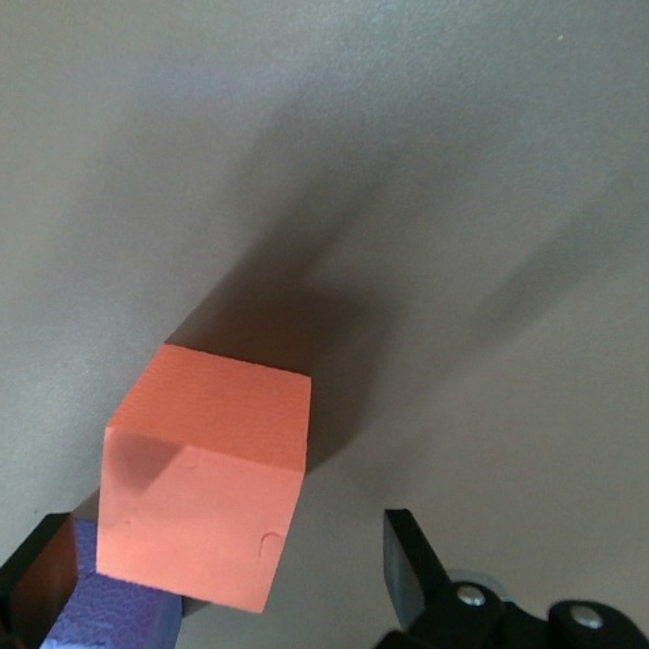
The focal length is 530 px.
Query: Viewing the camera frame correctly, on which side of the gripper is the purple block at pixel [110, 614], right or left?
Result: Left
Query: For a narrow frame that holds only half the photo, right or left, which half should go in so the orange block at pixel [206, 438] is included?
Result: Left
